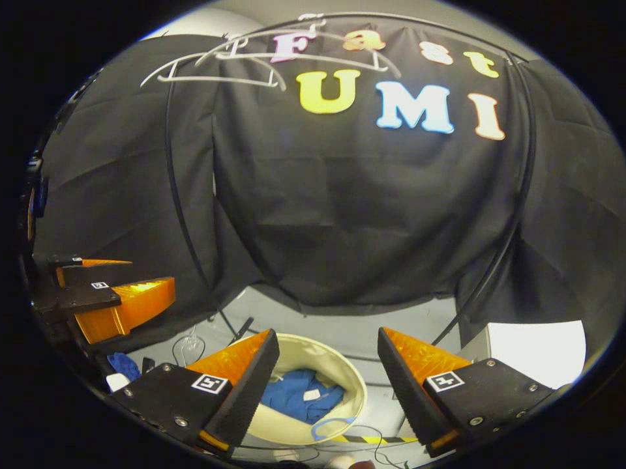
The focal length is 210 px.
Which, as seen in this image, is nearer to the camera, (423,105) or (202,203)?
(423,105)

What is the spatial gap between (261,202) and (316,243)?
1.036 feet

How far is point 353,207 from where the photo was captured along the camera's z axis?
807mm

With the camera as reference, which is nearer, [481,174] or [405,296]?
[481,174]

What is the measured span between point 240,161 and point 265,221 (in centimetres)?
33.5

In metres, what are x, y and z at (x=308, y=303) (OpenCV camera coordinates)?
(-0.029, 0.402, 1.014)

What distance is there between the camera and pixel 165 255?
707 millimetres

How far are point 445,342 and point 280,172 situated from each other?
3.695ft

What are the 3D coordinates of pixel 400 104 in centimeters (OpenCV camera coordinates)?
(33.4, -59.1, 62.0)

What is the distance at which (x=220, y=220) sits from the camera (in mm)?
944

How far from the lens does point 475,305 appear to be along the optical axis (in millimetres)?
719

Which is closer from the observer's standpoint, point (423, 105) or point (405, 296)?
point (423, 105)

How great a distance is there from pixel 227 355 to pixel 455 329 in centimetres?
106.1

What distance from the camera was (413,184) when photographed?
2.312 feet

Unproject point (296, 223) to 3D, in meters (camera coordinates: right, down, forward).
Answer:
(-0.070, -0.051, 0.876)

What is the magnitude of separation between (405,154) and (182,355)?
1.448 m

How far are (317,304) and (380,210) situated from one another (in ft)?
1.996

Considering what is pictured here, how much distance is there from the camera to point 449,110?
55.9 centimetres

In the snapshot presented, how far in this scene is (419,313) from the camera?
87.8 centimetres

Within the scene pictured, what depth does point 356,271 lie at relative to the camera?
36.06 inches

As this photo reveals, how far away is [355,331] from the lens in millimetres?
850
